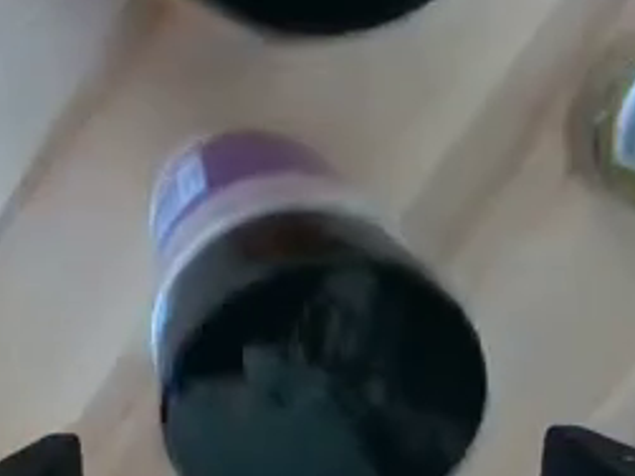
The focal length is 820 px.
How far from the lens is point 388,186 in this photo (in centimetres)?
21.8

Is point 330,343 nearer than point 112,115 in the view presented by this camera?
Yes

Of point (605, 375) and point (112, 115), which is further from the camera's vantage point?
point (605, 375)

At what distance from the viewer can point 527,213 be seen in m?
0.23

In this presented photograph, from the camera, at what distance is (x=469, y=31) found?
21.0 centimetres

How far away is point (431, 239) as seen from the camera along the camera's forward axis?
224 millimetres

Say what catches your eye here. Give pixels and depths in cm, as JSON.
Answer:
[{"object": "black-capped jar", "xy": [314, 373], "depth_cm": 10.3}]

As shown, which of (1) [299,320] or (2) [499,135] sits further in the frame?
(2) [499,135]

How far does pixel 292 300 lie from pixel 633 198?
0.421 ft

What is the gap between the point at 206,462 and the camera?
0.339 feet

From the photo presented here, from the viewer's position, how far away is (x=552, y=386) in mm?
245

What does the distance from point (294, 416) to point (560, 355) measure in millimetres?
156

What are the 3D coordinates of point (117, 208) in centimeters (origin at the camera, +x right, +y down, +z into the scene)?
(-5.1, -0.7, 20.6)

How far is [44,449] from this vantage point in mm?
91

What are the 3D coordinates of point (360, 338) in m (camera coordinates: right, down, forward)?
(0.005, 0.013, 0.104)

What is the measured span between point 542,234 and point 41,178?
133 millimetres

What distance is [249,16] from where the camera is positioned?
0.09m
